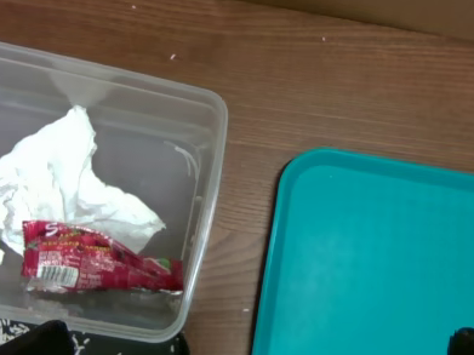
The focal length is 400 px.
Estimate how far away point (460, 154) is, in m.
0.42
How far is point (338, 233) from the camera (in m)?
0.39
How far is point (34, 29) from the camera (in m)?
0.40
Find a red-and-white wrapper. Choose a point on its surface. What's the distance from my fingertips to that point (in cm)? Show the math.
Where the fingertips would meet: pixel (257, 343), depth ≈ 9.5 cm
Red-and-white wrapper: pixel (75, 261), depth ≈ 32.7 cm
Forward = object depth − fingertip depth = 32.7 − 9.5 = 23.2 cm
Right of the fingertips ≈ -15.4 cm
Down from the fingertips ≈ 1.4 cm
Straight-line distance = √(forward² + right² + down²) = √(23.2² + (-15.4)² + 1.4²) = 27.9 cm
